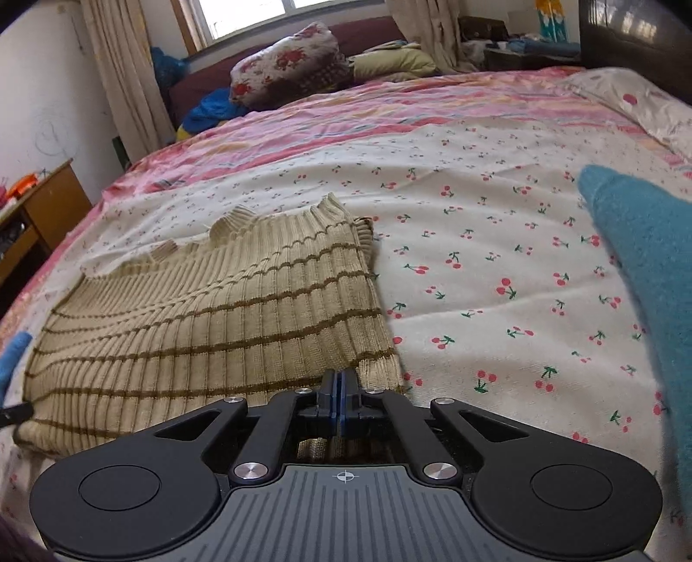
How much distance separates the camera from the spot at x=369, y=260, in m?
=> 0.249 meters.
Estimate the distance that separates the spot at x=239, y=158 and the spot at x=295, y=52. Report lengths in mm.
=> 1068 millimeters.
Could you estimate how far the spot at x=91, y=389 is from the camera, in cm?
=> 15.4 centimeters.
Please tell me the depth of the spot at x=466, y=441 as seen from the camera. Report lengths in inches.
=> 2.6 inches.
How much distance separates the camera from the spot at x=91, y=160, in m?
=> 1.529 meters.
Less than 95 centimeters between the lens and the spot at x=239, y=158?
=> Yep.
